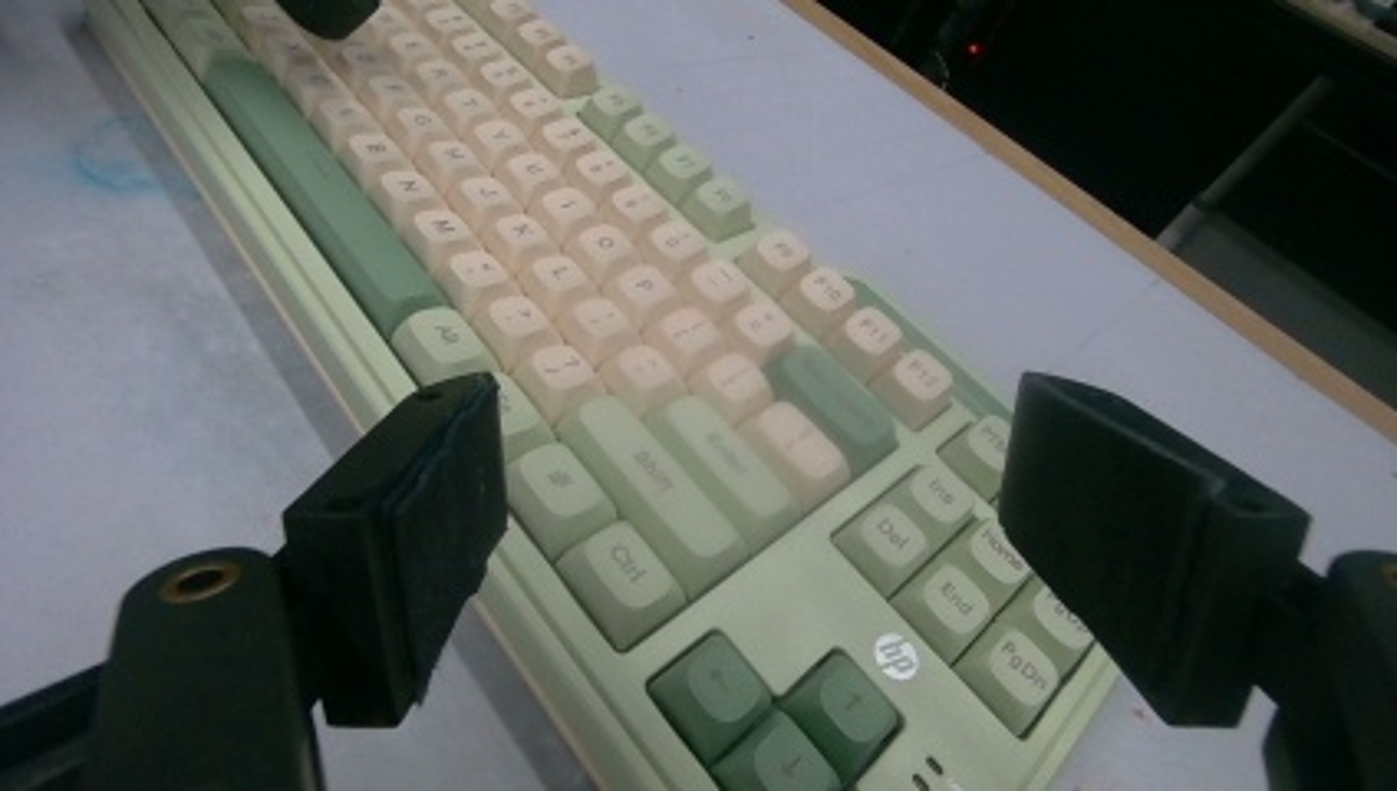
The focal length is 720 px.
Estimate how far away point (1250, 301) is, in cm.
139.4
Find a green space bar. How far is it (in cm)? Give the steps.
Location: (347, 225)
Edge pixels: (291, 210), (344, 172)
Size in the image = sqrt((344 - 291)^2 + (210 - 172)^2) = 65 px
Real size ≈ 1.8 cm
Distance = focal length * real size / size in the image = 720 * 1.8 / 65 = 19.9 cm
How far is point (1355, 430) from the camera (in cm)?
33.9
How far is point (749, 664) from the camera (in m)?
0.14
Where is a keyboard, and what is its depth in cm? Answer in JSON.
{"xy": [779, 621], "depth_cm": 15.2}
